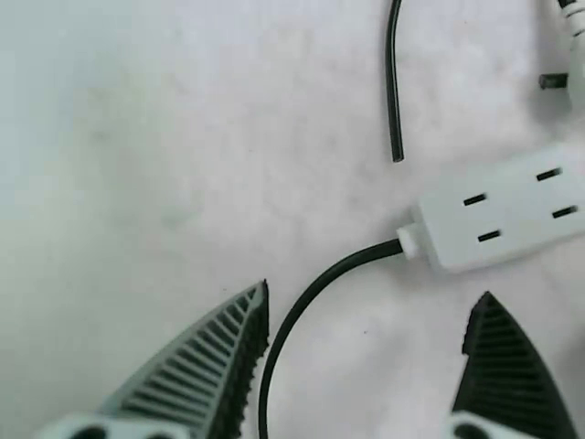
Judging by eye, the spot at pixel (73, 67) is 7.2 inches from the camera.
In this image, the depth of the socket block at (512, 206) is roughly 5.0 inches.
The range from the camera to the spot at pixel (401, 104) is 6.0 inches.
Looking through the camera, the spot at pixel (336, 122) is about 6.2 inches away.
Comparing how far the spot at pixel (338, 294) and the spot at pixel (520, 202) are from the camera, the nearer is the spot at pixel (520, 202).
In camera coordinates, the spot at pixel (170, 238) has a depth of 6.7 inches.
